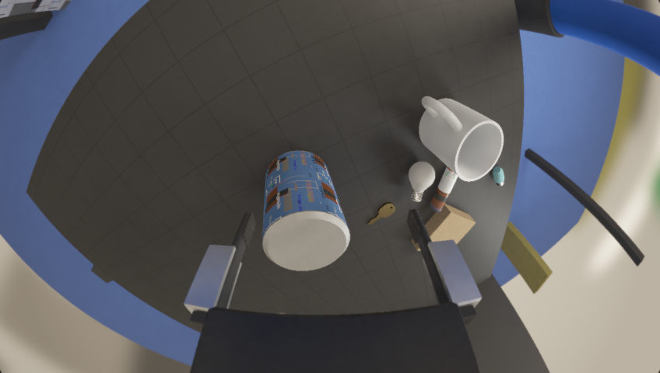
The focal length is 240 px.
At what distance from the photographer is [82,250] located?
0.270 m

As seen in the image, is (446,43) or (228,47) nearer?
(228,47)

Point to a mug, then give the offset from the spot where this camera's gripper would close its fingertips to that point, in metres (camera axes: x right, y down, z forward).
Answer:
(451,139), offset (0.121, -0.066, 0.068)

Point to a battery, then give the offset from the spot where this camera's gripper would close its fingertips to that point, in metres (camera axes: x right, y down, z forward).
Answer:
(443, 189), offset (0.164, -0.014, 0.172)

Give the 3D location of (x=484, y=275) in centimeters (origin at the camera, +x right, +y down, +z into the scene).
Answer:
(50.7, 29.2, 61.7)

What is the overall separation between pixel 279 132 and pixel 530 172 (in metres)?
2.374

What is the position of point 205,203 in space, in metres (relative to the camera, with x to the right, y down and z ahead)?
(-0.161, 0.023, 0.273)

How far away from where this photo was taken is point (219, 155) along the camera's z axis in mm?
241

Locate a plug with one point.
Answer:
[498,176]

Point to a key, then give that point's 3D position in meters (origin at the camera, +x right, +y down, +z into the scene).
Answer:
(383, 212), at (0.077, 0.038, 0.334)

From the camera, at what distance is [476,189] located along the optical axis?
35.7cm

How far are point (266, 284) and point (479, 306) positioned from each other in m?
0.676

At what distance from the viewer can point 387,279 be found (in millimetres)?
460

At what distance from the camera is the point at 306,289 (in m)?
0.424

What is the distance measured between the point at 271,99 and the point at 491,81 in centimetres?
28.5

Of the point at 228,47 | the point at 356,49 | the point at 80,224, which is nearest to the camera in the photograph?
the point at 228,47

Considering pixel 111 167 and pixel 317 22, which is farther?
pixel 111 167

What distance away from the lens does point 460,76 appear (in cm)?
23.6

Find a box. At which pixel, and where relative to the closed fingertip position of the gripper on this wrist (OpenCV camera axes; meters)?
(447, 225), offset (0.196, 0.046, 0.212)

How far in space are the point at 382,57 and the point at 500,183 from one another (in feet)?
0.996

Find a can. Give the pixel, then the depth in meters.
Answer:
(302, 214), 0.170 meters

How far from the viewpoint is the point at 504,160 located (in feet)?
1.093

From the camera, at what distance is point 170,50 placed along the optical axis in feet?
0.539
